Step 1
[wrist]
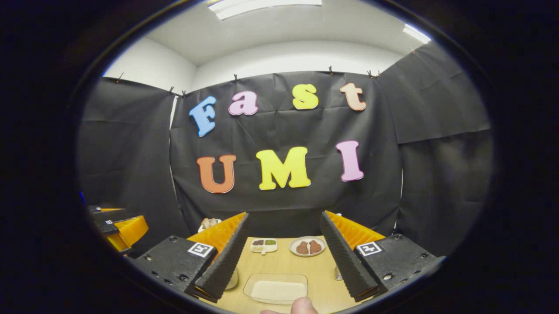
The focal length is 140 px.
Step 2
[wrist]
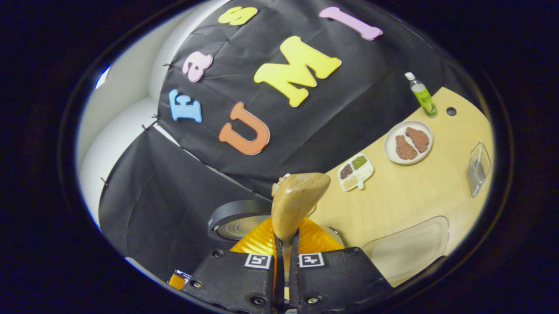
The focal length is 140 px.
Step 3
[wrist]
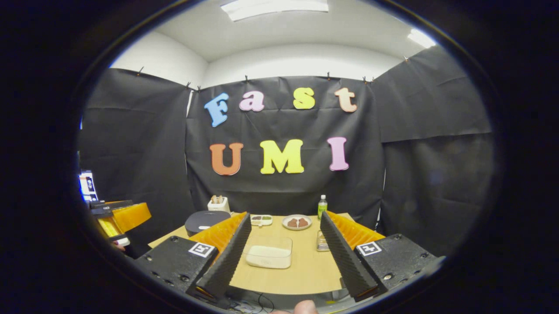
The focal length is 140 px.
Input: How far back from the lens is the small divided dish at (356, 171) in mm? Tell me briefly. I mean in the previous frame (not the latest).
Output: Maybe 545 mm.
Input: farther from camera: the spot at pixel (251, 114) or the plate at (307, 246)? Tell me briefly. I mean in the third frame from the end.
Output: That would be the spot at pixel (251, 114).
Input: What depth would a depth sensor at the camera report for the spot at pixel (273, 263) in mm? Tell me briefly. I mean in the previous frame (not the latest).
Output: Roughly 61 mm from the viewpoint.
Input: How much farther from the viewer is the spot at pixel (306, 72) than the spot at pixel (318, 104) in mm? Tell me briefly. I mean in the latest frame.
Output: By about 205 mm.
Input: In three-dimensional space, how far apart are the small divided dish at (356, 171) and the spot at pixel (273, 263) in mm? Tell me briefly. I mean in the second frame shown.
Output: Straight line: 583 mm.
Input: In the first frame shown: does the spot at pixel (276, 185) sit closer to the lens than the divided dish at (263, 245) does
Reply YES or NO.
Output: NO
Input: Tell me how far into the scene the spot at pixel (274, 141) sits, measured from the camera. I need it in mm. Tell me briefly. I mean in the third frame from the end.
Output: Around 941 mm.
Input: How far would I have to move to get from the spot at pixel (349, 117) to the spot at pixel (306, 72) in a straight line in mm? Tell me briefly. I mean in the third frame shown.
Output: Straight line: 846 mm.
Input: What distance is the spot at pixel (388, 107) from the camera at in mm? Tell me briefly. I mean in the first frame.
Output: Its depth is about 850 mm.
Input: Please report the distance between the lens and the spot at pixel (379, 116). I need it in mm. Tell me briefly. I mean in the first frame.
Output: Roughly 872 mm from the viewpoint.
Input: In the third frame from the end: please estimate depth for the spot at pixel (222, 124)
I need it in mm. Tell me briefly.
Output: Roughly 931 mm from the viewpoint.
